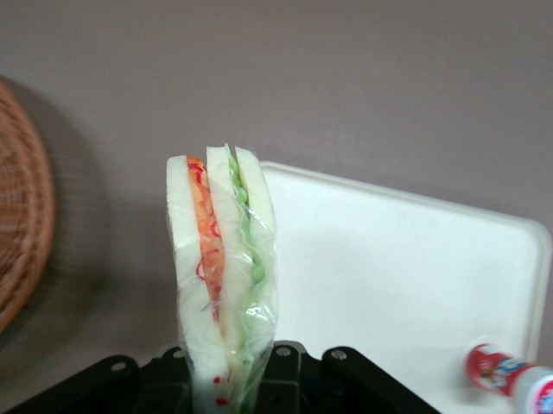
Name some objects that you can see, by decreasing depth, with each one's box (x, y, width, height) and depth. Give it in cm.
white tray: [263, 162, 288, 252], 37.7 cm
red and white bottle: [466, 344, 87, 70], 32.1 cm
brown wicker basket: [0, 81, 55, 252], 29.9 cm

